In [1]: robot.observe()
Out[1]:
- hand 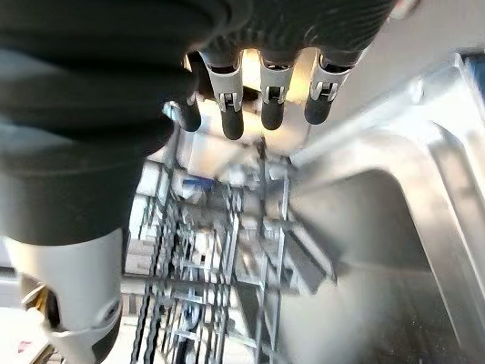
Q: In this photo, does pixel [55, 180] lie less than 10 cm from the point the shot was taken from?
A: Yes
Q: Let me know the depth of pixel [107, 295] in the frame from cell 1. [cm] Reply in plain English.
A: The distance between the lens and pixel [107, 295] in the frame from cell 1 is 9.4 cm.
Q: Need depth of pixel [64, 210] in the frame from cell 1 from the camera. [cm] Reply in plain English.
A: The picture puts pixel [64, 210] in the frame from cell 1 at a depth of 6.8 cm.
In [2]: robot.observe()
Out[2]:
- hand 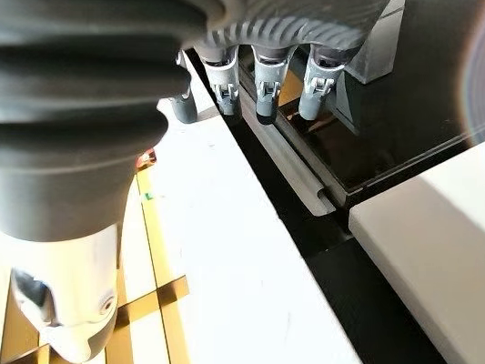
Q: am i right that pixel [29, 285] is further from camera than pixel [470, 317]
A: No
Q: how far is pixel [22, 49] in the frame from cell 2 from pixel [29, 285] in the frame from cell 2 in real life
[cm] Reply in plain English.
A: distance from pixel [29, 285] in the frame from cell 2 to pixel [22, 49] in the frame from cell 2 is roughly 5.4 cm
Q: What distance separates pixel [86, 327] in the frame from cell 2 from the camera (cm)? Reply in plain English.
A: Pixel [86, 327] in the frame from cell 2 has a depth from the camera of 7.7 cm.
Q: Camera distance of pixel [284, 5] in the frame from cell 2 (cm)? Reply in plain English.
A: Pixel [284, 5] in the frame from cell 2 lies at roughly 7.4 cm from the camera.
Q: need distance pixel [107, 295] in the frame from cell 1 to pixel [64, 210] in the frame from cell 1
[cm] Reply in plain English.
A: Going straight from pixel [107, 295] in the frame from cell 1 to pixel [64, 210] in the frame from cell 1 covers 4.2 cm.
